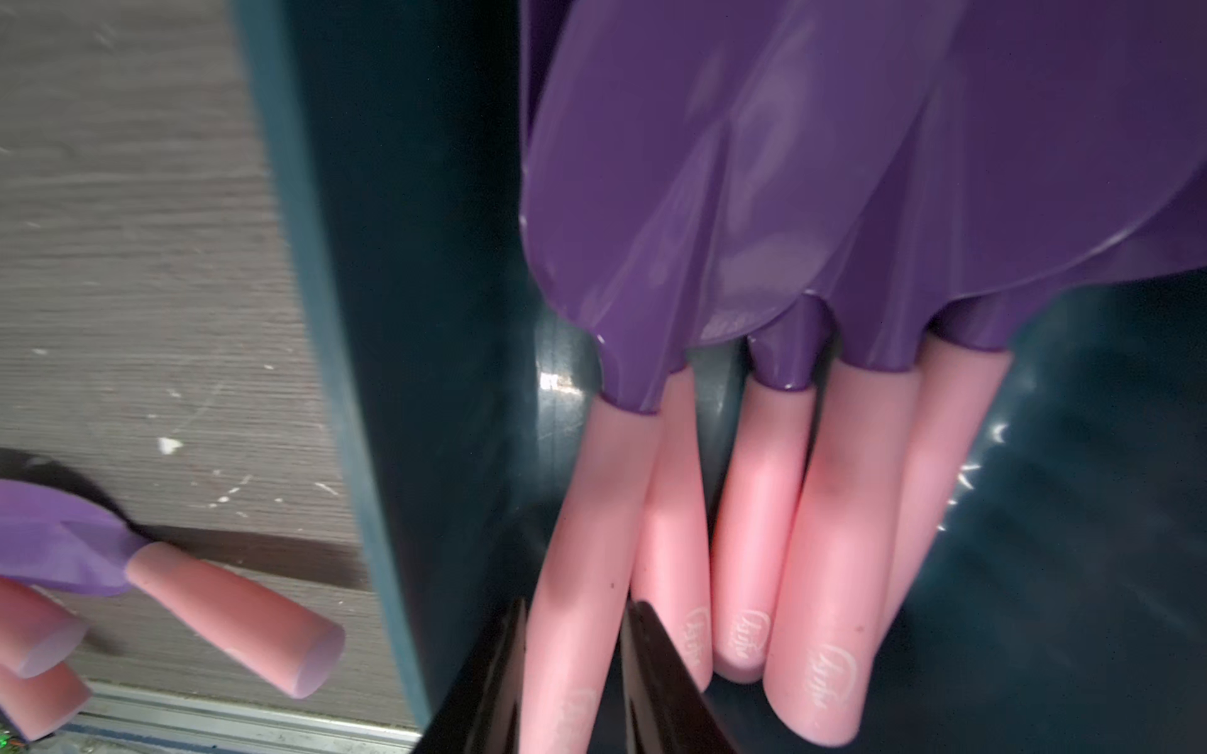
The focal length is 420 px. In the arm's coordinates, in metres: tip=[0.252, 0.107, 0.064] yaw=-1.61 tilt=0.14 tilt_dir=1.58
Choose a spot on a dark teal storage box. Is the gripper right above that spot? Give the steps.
Dark teal storage box: at (1045, 650)
Going straight down, the gripper lands at: (583, 621)
Gap right in the picture ≈ 0.115 m
Gap up in the picture ≈ -0.016 m
Picture right, in the arm's axes = (cos(yaw), sin(yaw)) = (cos(-1.61), sin(-1.61)) = (-0.039, -0.999)
Picture up, in the arm's axes = (-sin(yaw), cos(yaw)) = (0.999, -0.039)
Move = gap right × picture right + gap up × picture up = 0.115 × (-0.039, -0.999) + (-0.016) × (0.999, -0.039) = (-0.020, -0.114) m
New position = tip + move = (0.252, 0.107) + (-0.020, -0.114) = (0.232, -0.007) m
Distance to move = √((-0.020)² + (-0.114)²) = 0.116 m
Lined up (within 0.02 m)? 0.116 ≥ 0.02, so no
